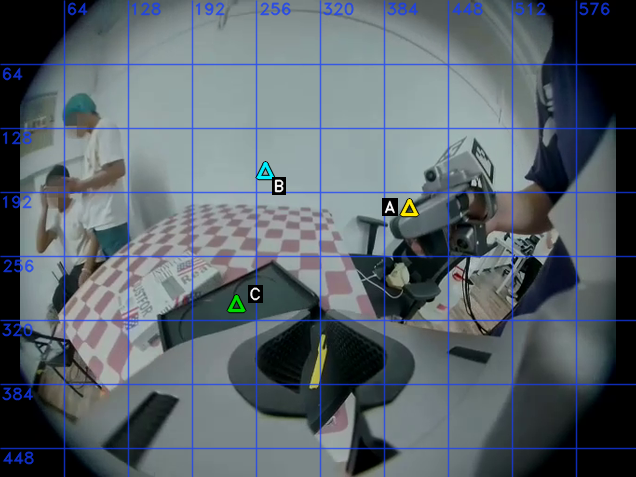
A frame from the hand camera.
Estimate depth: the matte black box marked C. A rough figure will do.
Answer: I'd estimate 0.21 m.
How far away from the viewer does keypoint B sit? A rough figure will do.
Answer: About 0.77 m.
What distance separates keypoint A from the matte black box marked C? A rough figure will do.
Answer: It's about 0.30 m.
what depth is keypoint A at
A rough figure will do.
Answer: It's roughly 0.16 m from the lens.
